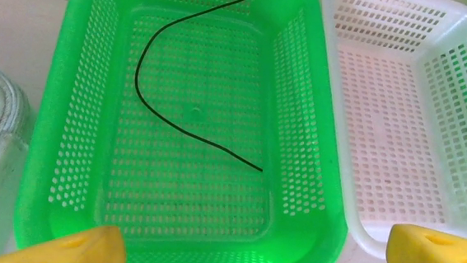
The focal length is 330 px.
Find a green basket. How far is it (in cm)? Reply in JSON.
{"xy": [237, 72], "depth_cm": 43.0}
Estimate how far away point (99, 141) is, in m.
0.34
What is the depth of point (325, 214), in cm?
30.1
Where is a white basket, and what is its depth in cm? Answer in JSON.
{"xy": [424, 103], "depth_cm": 50.5}
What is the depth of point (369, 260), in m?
0.39
